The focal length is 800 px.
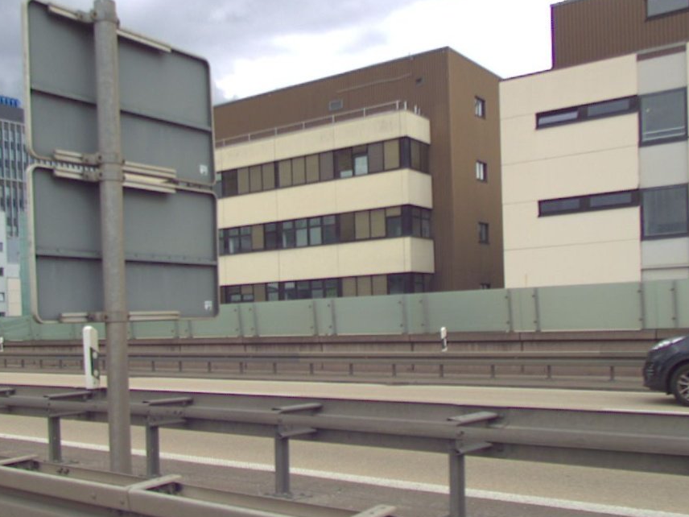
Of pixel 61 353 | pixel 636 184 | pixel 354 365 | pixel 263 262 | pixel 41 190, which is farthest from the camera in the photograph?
pixel 263 262

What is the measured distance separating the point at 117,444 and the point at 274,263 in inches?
1916

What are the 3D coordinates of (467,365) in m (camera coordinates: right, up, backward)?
(2.80, -2.41, -18.81)

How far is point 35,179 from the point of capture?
4.41m

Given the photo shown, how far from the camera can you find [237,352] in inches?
974

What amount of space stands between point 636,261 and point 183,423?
34.1 metres

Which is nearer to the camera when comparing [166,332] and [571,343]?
[571,343]

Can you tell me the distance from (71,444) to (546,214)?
33259 millimetres

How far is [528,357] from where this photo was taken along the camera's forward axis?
1797cm

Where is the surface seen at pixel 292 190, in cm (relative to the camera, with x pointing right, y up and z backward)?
(-374, 461, -5692)

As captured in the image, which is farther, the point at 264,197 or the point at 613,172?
the point at 264,197

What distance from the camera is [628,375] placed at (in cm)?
1811

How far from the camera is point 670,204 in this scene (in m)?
40.2

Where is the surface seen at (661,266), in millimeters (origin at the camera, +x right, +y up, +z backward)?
(13727, -410, -36846)

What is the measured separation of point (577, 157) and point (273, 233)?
25007mm

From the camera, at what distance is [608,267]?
124 ft

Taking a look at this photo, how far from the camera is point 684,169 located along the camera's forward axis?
3669cm

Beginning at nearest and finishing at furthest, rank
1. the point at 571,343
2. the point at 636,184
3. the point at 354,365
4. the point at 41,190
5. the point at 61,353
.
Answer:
the point at 41,190
the point at 571,343
the point at 354,365
the point at 61,353
the point at 636,184

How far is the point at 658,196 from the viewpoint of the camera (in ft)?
133

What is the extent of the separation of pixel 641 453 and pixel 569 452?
1.56ft

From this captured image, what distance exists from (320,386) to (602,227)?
21.9 metres

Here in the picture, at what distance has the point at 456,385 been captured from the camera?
18.7m

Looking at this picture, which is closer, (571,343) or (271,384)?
(571,343)
